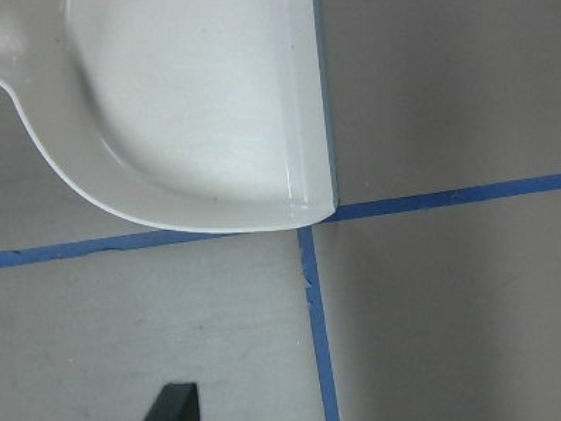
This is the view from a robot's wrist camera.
the dustpan seen at (199,68) camera depth = 0.424 m
camera range to pixel (17,84) = 0.426 m
pixel (14,277) depth value = 0.439 m
camera depth of pixel (190,70) = 0.424 m
